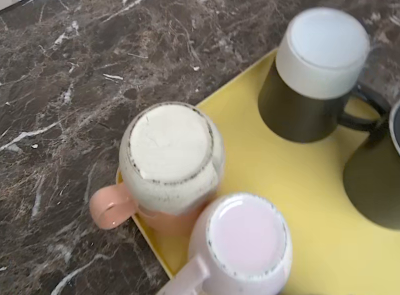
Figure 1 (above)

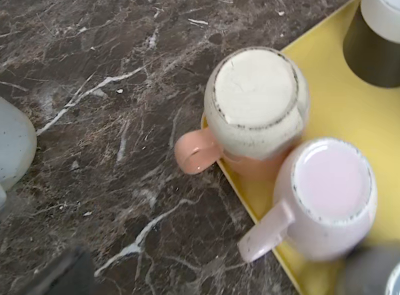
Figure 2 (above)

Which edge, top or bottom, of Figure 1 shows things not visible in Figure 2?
top
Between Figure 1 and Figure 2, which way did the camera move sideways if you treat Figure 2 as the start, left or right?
right
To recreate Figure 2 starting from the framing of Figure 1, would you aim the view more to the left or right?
left
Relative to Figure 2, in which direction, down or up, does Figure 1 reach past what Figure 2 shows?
up
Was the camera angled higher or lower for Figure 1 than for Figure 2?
higher
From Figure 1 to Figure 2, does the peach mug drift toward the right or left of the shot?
right
